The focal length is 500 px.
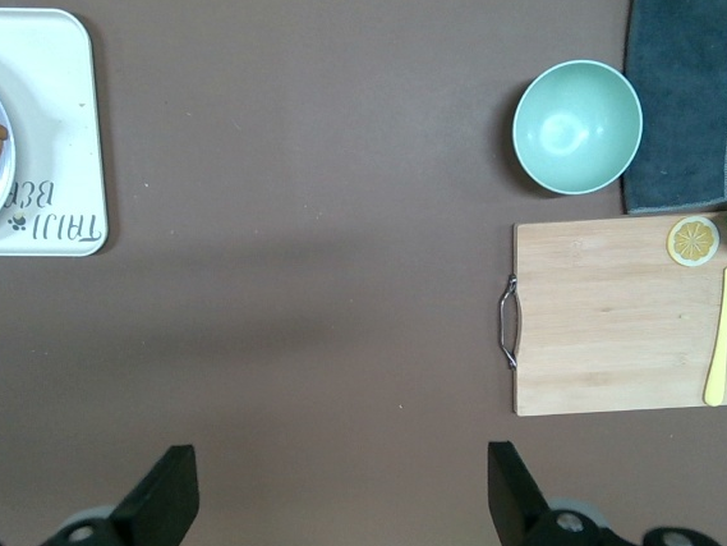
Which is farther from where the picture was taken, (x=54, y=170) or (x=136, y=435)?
(x=136, y=435)

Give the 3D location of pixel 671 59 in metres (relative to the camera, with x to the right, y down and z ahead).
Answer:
(0.335, -0.232, 0.523)

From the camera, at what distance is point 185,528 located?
0.468 feet

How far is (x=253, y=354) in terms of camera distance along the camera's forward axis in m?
0.603

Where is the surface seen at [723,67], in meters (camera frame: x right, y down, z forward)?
(0.394, -0.225, 0.523)

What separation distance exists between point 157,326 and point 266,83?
311 millimetres

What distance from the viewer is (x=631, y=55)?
0.523 metres

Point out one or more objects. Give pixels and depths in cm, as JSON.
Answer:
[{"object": "tray", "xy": [55, 128], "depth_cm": 56.0}]

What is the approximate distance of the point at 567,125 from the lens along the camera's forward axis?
533 mm

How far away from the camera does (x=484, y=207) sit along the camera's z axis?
56.2cm

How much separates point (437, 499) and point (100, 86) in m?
0.636

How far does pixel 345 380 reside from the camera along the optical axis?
23.83 inches

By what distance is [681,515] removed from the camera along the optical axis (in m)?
0.626

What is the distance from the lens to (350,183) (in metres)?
0.561

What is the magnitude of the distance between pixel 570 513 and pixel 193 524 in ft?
2.183

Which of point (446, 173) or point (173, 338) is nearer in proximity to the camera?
point (446, 173)

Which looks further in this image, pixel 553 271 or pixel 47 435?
pixel 47 435

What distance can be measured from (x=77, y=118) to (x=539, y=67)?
516 millimetres
